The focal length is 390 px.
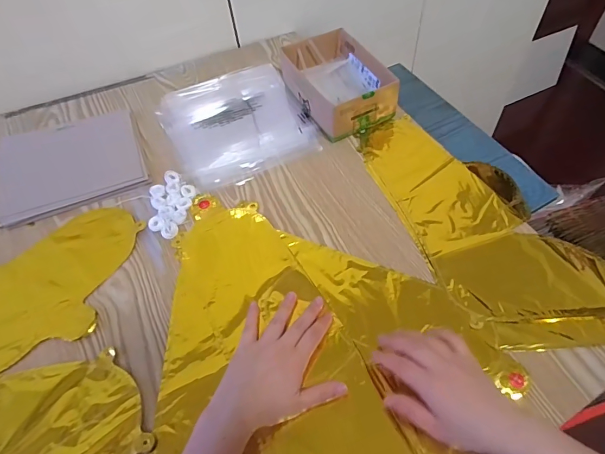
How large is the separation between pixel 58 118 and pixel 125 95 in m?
0.114

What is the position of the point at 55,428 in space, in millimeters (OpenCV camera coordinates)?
(-245, 201, 415)

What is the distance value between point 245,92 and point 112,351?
1.566 ft

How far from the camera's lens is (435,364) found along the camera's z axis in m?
0.367

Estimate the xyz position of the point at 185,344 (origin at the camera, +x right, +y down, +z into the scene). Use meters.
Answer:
(-0.131, 0.132, 0.455)

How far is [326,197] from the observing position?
563 millimetres

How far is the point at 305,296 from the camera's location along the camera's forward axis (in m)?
0.485

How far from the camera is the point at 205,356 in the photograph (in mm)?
444

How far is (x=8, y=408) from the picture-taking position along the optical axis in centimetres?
42.8

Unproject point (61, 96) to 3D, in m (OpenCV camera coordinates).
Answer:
(-0.434, -0.237, 0.747)

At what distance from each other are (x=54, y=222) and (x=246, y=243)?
0.274 meters

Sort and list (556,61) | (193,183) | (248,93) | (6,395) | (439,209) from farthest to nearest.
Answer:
(556,61) > (248,93) > (193,183) > (439,209) > (6,395)

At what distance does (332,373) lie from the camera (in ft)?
1.369

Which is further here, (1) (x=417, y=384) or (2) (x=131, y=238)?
(2) (x=131, y=238)

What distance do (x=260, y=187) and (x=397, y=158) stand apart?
21.5cm

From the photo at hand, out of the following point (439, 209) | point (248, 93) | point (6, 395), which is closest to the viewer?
point (6, 395)

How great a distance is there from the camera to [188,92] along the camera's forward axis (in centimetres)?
73.0

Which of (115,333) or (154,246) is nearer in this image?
(115,333)

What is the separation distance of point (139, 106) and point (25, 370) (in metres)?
0.450

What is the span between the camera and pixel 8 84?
2.274ft

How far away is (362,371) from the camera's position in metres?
0.414

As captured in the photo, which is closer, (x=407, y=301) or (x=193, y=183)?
(x=407, y=301)

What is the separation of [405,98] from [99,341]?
0.647m
